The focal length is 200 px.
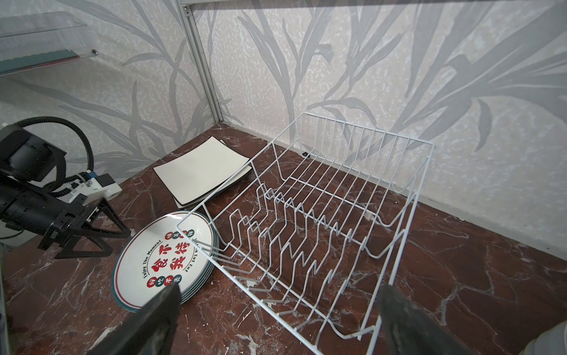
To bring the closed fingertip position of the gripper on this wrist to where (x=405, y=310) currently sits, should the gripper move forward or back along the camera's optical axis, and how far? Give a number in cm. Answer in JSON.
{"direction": "back", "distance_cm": 2.1}

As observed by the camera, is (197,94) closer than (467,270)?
No

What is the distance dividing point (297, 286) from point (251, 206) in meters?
0.215

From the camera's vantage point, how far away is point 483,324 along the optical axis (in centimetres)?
30.8

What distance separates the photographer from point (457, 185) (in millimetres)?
444

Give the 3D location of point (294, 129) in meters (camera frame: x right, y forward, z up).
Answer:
(0.061, 0.665, 0.154)

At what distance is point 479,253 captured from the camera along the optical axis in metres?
0.380

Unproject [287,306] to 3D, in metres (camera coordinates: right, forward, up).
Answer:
(0.019, 0.352, -0.211)

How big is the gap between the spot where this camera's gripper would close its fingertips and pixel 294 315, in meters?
0.301

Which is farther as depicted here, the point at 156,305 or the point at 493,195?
the point at 493,195

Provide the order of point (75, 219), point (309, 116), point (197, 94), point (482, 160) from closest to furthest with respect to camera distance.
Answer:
point (75, 219) < point (482, 160) < point (309, 116) < point (197, 94)

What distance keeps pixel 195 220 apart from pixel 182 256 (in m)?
0.077

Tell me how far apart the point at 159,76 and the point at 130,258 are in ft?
1.808

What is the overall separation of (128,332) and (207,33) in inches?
32.01

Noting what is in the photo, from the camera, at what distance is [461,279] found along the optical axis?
354 mm

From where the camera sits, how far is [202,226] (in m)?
0.447

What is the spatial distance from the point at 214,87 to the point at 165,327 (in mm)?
867

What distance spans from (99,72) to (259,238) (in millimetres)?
628

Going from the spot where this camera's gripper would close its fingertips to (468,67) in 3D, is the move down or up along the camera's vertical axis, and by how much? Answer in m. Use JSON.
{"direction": "up", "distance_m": 0.227}

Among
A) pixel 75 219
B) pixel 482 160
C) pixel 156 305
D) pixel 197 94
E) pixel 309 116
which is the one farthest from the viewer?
pixel 197 94

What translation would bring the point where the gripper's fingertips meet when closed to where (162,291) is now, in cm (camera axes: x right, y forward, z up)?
(-4.8, -0.8, 0.5)

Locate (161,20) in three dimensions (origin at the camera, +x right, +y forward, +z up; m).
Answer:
(-0.362, 0.629, 0.467)

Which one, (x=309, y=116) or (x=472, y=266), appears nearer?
(x=472, y=266)

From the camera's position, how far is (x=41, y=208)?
315 millimetres

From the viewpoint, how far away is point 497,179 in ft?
1.295

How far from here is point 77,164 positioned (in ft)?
1.956

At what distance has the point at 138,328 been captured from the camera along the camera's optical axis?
0.221 ft
